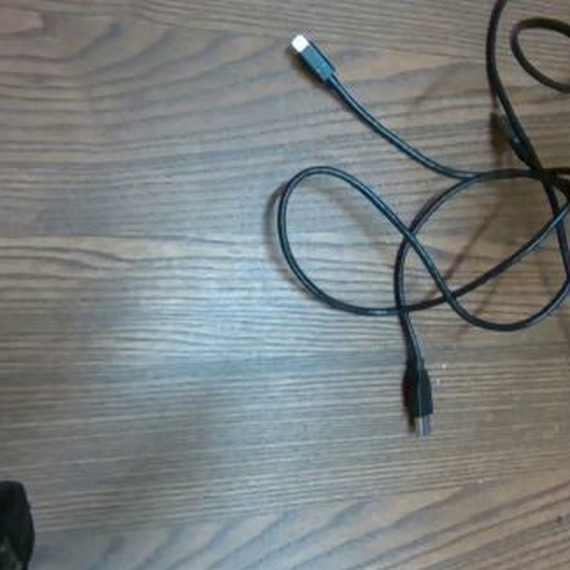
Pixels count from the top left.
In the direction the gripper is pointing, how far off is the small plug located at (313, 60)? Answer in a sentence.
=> The remaining forward travel before the fingers are even with the small plug located at (313, 60) is 0.304 m.
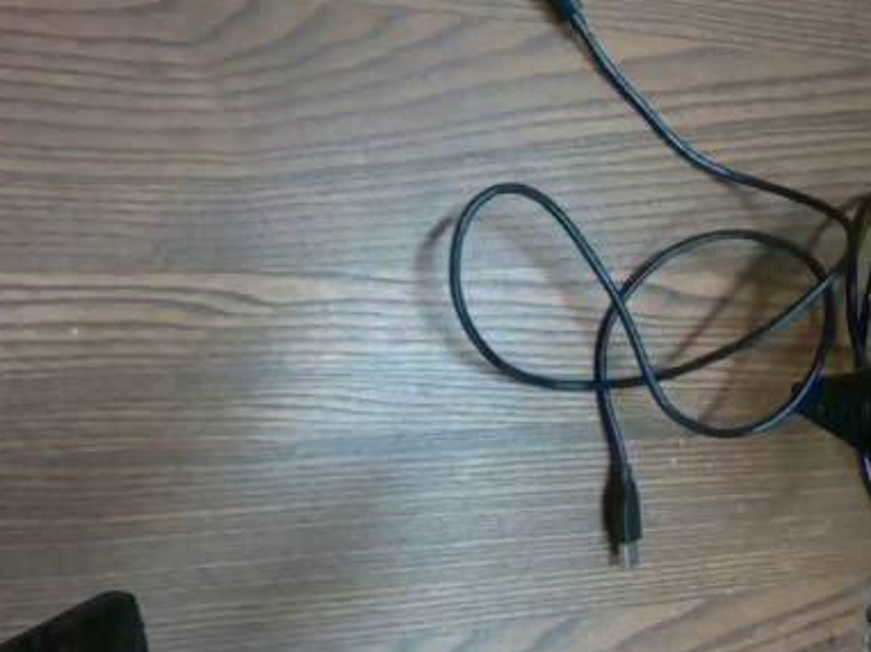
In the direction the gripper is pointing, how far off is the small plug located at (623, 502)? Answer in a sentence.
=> The remaining forward travel before the fingers are even with the small plug located at (623, 502) is 0.220 m.
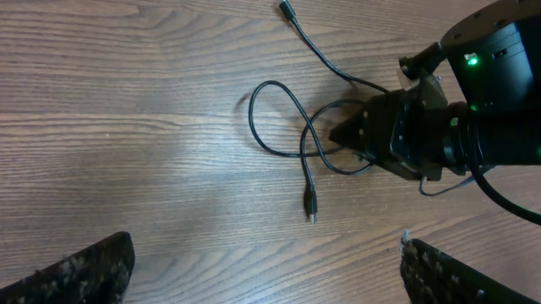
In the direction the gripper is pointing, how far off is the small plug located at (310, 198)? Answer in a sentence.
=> The remaining forward travel before the fingers are even with the small plug located at (310, 198) is 0.221 m.
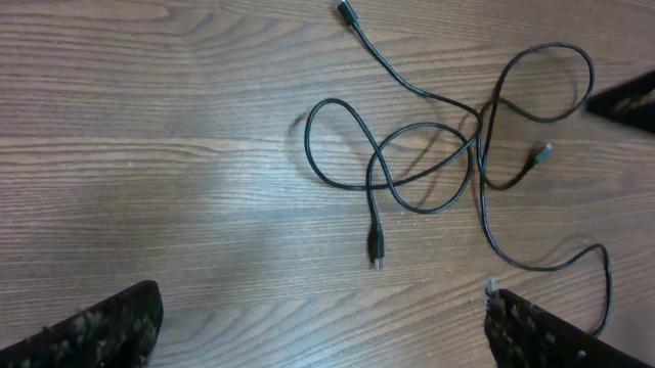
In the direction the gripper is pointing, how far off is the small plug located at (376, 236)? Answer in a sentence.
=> The remaining forward travel before the fingers are even with the small plug located at (376, 236) is 0.223 m.
